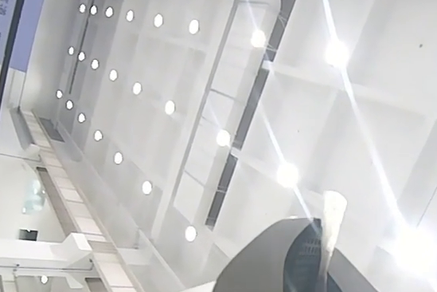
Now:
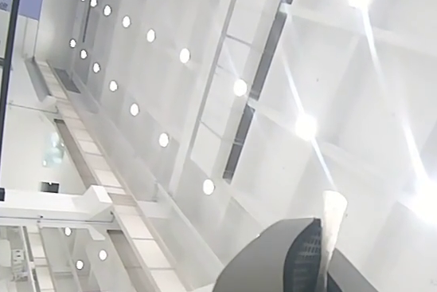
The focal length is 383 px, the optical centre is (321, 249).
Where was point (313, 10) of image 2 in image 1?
[293, 67]
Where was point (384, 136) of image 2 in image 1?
[363, 183]
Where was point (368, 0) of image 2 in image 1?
[346, 58]
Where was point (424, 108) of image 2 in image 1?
[400, 158]
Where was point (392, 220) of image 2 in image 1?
[373, 265]
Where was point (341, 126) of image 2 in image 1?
[321, 174]
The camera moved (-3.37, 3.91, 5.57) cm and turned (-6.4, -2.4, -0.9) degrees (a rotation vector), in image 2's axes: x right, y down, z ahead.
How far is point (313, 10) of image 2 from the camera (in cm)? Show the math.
Same point in image 1: (293, 67)
Lens distortion: too large to triangulate
Estimated depth: about 726.0 cm
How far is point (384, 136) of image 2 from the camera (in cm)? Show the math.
Same point in image 1: (363, 183)
Lens distortion: small
With the camera's turn undone = (363, 183) rotated by (6.4, 2.4, 0.9) degrees = (382, 138)
Shift in x = 382 - 384 = -2 px, too small to triangulate
Estimated depth: about 664.1 cm
